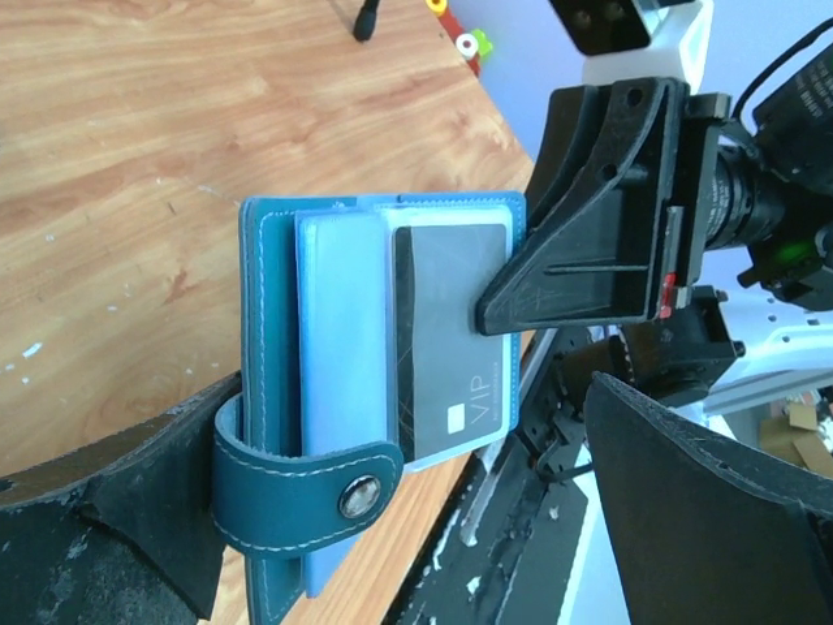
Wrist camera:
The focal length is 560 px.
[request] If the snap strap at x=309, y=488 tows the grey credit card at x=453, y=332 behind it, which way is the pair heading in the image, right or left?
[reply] left
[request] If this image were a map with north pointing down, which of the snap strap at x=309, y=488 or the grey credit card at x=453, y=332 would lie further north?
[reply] the snap strap
